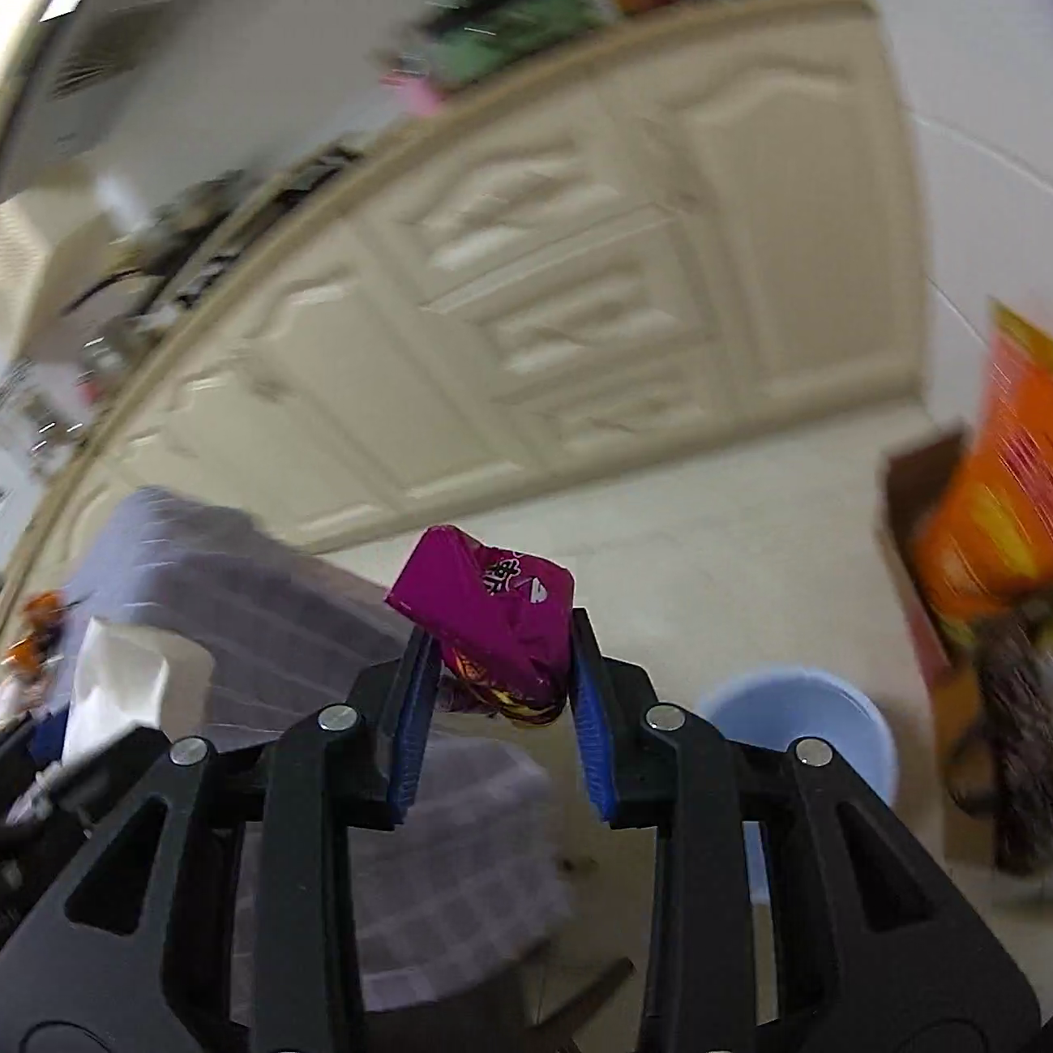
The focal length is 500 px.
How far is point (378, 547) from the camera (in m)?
1.358
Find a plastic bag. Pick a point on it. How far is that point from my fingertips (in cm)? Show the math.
Where the fingertips would meet: at (506, 639), depth ≈ 12.9 cm
Plastic bag: at (496, 608), depth ≈ 10.5 cm
Ahead = object depth - fingertip depth = 10.5 - 12.9 = -2.4 cm
Right of the fingertips ≈ -0.2 cm
Down from the fingertips ≈ -1.4 cm
Total distance = √(ahead² + right² + down²) = √((-2.4)² + (-0.2)² + (-1.4)²) = 2.8 cm
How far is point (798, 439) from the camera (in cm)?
87.9
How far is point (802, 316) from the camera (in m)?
0.670
